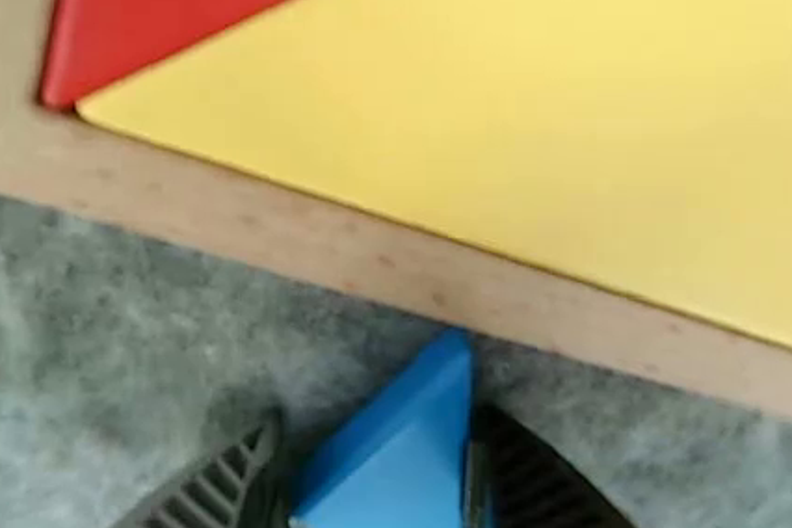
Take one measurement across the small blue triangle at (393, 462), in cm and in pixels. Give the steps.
Real size ≈ 2.1 cm
Opposite edges: (313, 458), (464, 466)
Size in the image = √((464 - 313)² + (466 - 458)²) = 151 px
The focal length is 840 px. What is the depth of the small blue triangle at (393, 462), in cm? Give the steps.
Distance = focal length · real size / size in the image = 840 · 2.1 / 151 = 11.7 cm
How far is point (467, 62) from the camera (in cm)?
8.3
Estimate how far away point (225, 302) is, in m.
0.103
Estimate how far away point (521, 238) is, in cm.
9.6
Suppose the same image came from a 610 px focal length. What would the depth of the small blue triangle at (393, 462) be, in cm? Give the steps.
Distance = focal length · real size / size in the image = 610 · 2.1 / 151 = 8.5 cm
